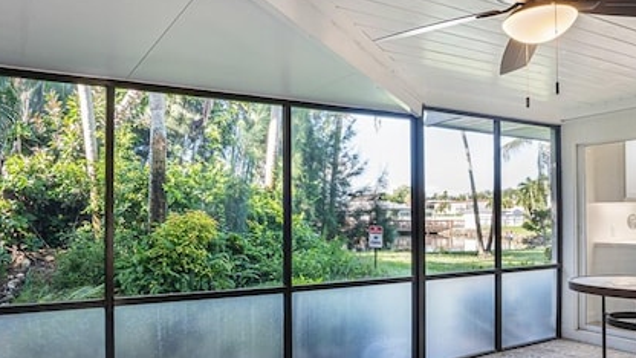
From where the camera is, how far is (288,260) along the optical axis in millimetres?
4030

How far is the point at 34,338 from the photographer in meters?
3.08

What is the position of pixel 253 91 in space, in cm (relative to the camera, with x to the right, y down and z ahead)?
(-47, -63, 383)

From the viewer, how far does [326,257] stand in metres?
4.29

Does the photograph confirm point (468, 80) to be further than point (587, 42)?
Yes

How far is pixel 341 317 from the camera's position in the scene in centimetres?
428

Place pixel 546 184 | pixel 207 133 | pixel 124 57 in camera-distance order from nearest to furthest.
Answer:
pixel 124 57 → pixel 207 133 → pixel 546 184

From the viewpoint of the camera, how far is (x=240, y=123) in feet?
13.0

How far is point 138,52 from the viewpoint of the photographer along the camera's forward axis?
2.84 m

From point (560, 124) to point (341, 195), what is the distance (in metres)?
2.97

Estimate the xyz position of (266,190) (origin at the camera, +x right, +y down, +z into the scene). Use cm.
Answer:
(-39, 9, 403)

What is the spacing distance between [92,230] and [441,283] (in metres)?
3.10

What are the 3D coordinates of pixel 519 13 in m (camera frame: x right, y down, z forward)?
(0.79, -0.66, 2.17)

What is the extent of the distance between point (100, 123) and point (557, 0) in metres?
2.67

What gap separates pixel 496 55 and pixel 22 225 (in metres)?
3.19

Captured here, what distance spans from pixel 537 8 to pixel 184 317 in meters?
2.80

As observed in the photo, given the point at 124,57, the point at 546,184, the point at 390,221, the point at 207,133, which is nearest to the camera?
the point at 124,57

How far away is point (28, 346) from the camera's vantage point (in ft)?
10.0

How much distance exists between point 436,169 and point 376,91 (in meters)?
1.43

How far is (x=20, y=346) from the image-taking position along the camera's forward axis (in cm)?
303

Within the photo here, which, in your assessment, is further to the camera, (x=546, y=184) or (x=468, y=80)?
(x=546, y=184)

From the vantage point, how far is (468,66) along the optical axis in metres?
3.82
